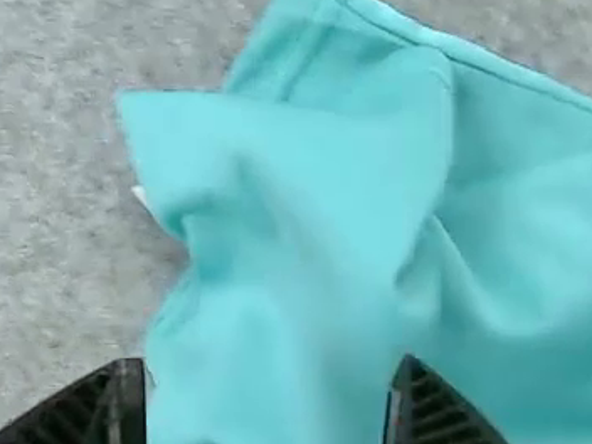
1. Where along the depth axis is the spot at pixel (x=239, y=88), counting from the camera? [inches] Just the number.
9.7
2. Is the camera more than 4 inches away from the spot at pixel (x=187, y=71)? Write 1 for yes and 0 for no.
1
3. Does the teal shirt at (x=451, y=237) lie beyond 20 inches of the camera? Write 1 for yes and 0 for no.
0
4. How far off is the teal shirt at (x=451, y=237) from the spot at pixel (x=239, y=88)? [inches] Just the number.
3.2
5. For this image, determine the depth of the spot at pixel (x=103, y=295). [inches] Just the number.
10.2
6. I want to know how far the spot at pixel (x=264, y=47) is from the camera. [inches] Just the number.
9.6
